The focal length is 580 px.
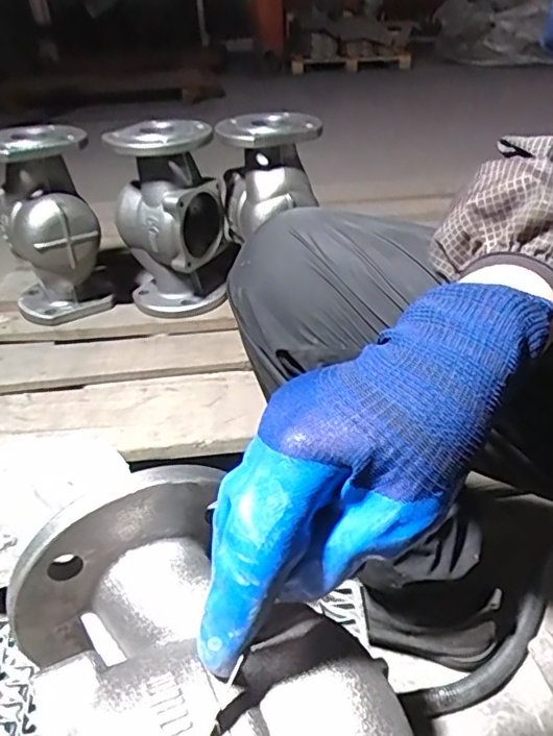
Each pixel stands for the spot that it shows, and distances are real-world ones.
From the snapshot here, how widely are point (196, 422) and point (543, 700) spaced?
1.539ft

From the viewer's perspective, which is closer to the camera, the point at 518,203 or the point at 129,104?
the point at 518,203

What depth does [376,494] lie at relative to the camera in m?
0.21

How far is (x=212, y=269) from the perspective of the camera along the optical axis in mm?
975

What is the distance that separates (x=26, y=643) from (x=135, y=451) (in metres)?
0.38

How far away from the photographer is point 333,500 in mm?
215

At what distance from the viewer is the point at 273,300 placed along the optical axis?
42.5 cm

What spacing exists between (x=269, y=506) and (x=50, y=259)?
2.540ft

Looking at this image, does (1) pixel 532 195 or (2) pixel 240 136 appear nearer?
(1) pixel 532 195

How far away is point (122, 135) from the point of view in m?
0.81

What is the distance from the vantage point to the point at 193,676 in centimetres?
24.1

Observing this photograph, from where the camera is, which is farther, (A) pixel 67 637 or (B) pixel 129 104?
(B) pixel 129 104

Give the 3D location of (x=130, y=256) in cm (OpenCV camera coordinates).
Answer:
(-28.8, -22.0, 115.4)

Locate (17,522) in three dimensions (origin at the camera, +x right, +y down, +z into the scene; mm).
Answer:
(-200, 120, 450)

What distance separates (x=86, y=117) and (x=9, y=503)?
2045 millimetres

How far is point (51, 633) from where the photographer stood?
0.33 m

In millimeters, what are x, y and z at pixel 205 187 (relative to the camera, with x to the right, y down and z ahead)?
(-109, -277, 892)

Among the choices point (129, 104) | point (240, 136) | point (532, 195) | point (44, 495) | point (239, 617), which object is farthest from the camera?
point (129, 104)

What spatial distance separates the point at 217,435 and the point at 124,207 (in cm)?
41.6

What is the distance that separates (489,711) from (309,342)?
1.353ft

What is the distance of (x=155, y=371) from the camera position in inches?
32.85

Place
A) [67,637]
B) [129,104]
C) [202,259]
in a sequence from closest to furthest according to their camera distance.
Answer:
[67,637]
[202,259]
[129,104]

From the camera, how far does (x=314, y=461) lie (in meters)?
0.20
